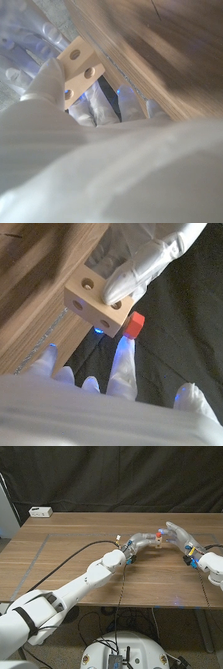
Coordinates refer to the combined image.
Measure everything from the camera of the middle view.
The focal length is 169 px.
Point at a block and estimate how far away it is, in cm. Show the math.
Pixel: (94, 299)
Opposite edges: (68, 280), (124, 320)
Size in pixels = sqrt((124 - 68)^2 + (320 - 280)^2) = 69 px
Actual size: about 6.2 cm
Distance = focal length * actual size / size in pixels = 169 * 6.2 / 69 = 15.2 cm
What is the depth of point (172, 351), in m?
0.666
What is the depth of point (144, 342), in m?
0.659
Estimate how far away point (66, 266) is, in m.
0.282
